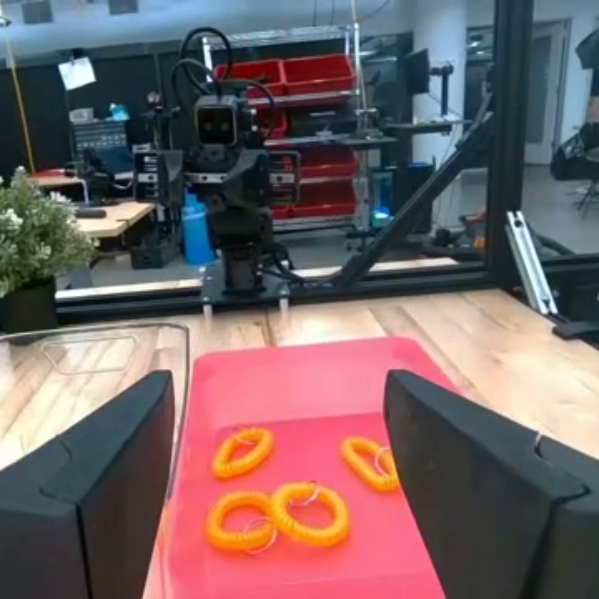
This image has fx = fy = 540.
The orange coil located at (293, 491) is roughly 2.0 inches across.
